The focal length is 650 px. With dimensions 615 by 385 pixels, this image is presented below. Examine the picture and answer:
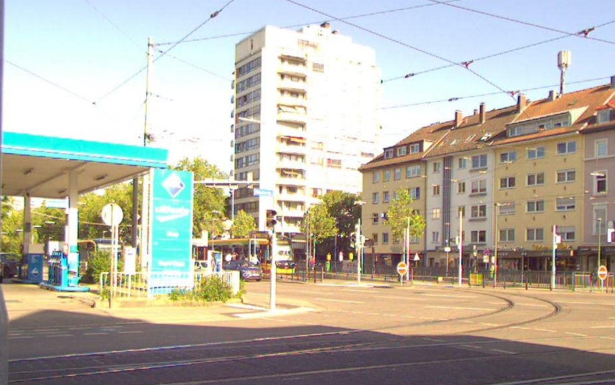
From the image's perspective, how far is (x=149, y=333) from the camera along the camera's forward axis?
11203mm

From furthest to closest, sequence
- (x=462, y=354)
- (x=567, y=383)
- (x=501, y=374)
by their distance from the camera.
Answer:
1. (x=462, y=354)
2. (x=501, y=374)
3. (x=567, y=383)

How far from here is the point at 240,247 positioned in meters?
58.0

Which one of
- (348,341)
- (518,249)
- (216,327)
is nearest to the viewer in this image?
(348,341)

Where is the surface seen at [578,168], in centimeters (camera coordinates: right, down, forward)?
(2635, -209, 6626)

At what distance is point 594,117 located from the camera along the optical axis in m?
66.0

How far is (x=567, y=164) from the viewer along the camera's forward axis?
67.3m

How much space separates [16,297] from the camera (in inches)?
711

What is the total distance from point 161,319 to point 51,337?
395cm

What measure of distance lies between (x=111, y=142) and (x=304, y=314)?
10.9 meters

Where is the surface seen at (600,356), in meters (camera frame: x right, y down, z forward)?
(4.14, 2.26, 9.41)

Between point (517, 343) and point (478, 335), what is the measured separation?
3.99 ft

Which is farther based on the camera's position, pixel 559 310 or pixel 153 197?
pixel 153 197

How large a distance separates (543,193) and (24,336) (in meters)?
65.3

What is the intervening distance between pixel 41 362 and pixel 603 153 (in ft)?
213

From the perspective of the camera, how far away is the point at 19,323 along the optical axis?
1340 centimetres

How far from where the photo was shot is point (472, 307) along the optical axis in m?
18.5

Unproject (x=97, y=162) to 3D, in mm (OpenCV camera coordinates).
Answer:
(-8082, -1119, 24535)

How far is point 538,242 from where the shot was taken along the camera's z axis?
6763 cm

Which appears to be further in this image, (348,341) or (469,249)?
(469,249)

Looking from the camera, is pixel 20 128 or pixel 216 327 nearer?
pixel 216 327

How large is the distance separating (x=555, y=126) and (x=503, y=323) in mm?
58866

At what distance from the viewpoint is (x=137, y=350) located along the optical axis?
8887mm
